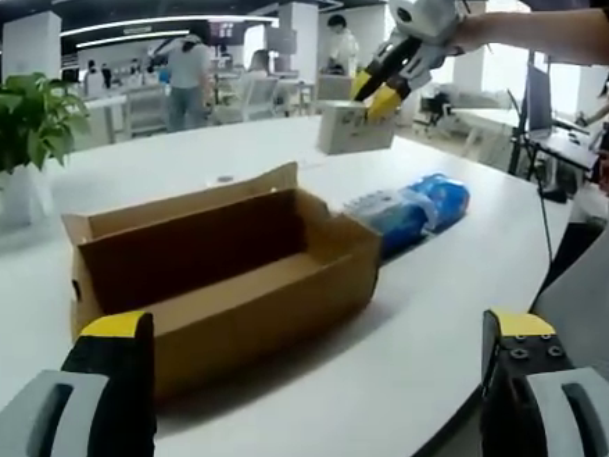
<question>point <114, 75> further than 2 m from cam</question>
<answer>Yes</answer>
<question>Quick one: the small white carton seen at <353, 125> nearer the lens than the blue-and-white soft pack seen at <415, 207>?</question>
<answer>Yes</answer>
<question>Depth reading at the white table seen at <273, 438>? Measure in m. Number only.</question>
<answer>0.193</answer>
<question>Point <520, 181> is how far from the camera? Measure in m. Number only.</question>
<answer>0.672</answer>
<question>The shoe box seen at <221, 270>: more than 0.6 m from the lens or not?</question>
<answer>No</answer>
